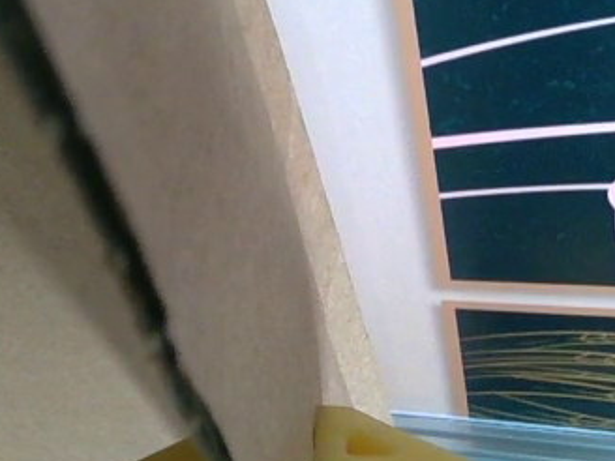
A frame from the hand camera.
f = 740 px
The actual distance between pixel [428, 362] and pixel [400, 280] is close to 13.9 centimetres.
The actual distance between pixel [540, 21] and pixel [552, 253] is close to 22.1 centimetres.
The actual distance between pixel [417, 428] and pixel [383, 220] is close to 34.2 centimetres.
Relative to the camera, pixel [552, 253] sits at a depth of 59.1 centimetres.
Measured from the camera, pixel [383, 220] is 59.8 centimetres away.
